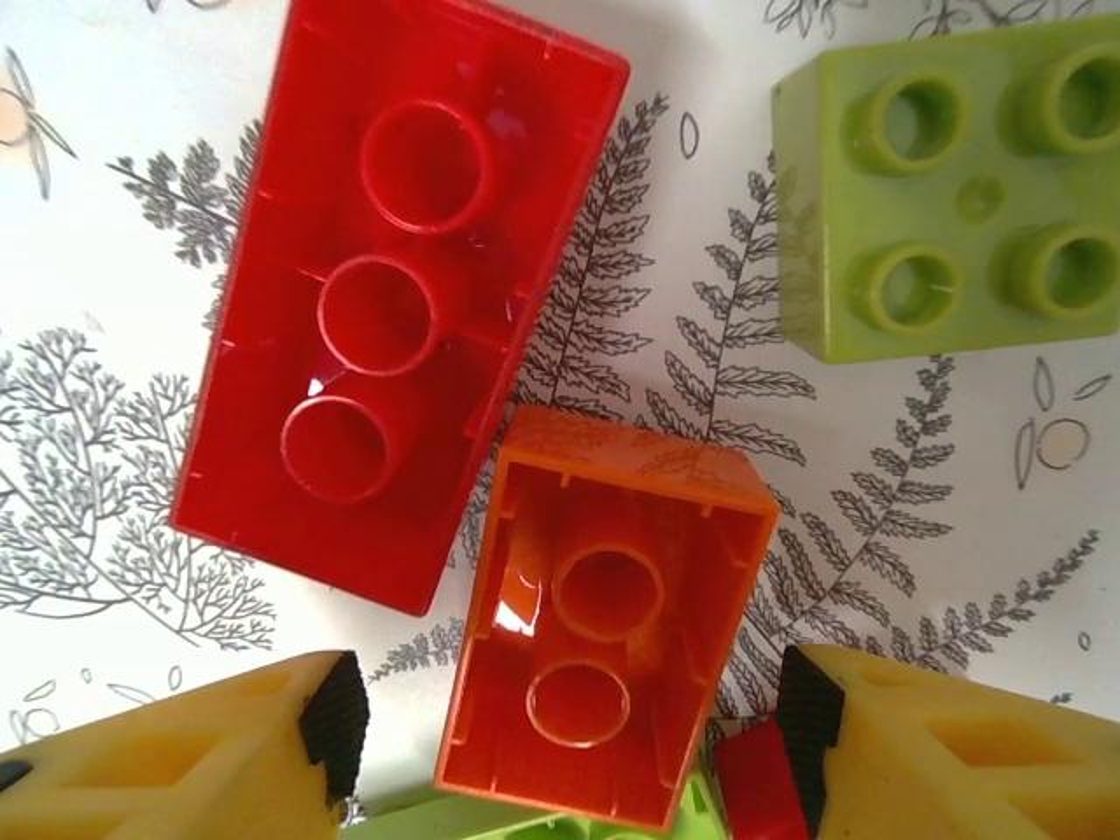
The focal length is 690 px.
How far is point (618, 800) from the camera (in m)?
0.087
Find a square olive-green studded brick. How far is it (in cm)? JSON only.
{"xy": [954, 184], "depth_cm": 6.8}
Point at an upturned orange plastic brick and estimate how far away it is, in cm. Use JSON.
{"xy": [613, 613], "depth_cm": 8.2}
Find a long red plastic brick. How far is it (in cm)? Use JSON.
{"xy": [394, 298], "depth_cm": 7.8}
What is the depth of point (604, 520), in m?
0.081
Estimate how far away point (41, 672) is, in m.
0.113
